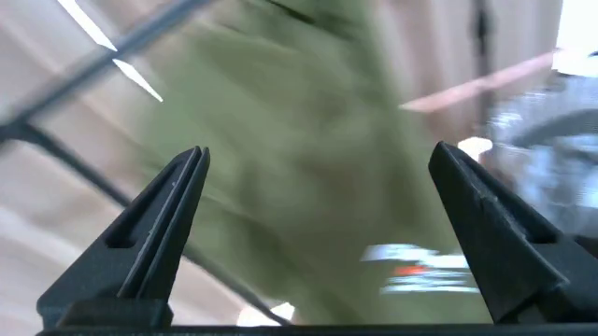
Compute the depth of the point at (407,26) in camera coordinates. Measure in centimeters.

Depth: 76 cm.

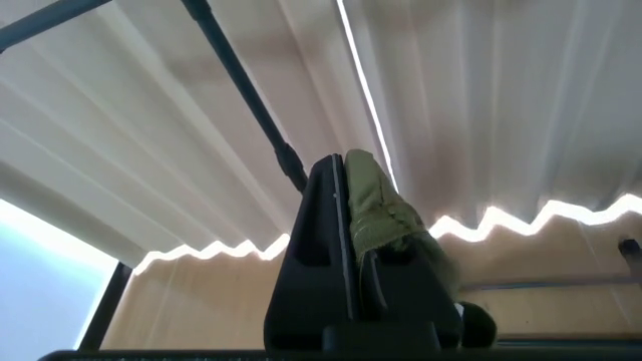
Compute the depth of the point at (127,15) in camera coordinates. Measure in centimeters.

Depth: 56 cm.

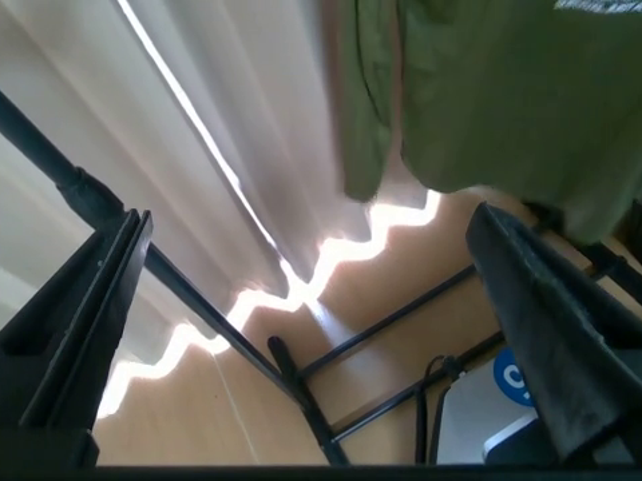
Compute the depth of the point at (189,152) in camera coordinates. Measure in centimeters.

Depth: 63 cm.

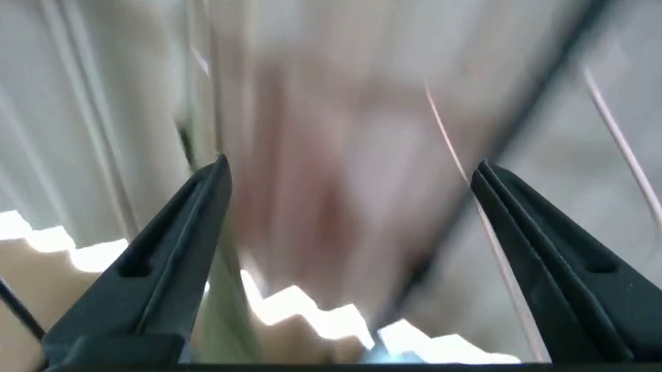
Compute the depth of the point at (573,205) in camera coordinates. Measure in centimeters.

Depth: 65 cm.

